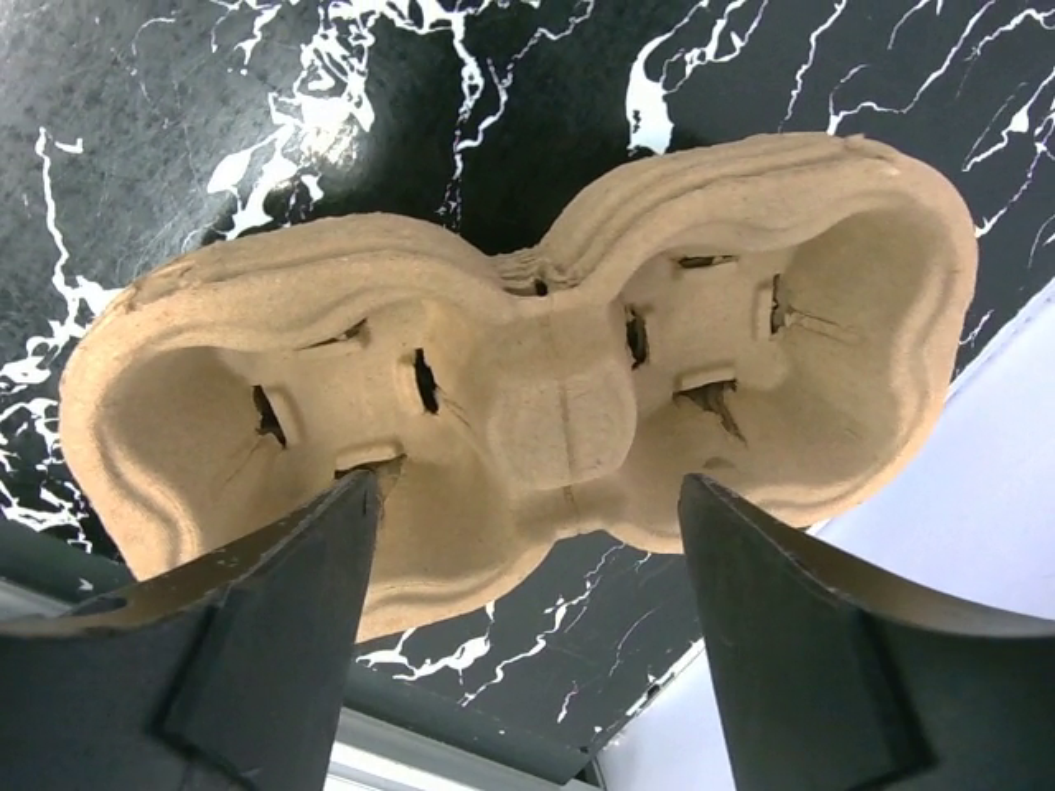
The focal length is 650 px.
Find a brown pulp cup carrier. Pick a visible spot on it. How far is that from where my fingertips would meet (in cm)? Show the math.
Where the fingertips would meet: pixel (526, 486), depth ≈ 14.9 cm
Brown pulp cup carrier: pixel (737, 312), depth ≈ 18.7 cm
Forward = object depth - fingertip depth = 18.7 - 14.9 = 3.8 cm
Right of the fingertips ≈ 6.1 cm
Down from the fingertips ≈ -4.6 cm
Total distance = √(forward² + right² + down²) = √(3.8² + 6.1² + (-4.6)²) = 8.5 cm
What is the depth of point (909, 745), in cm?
6.3
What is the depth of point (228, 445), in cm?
16.3
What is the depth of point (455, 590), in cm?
17.4
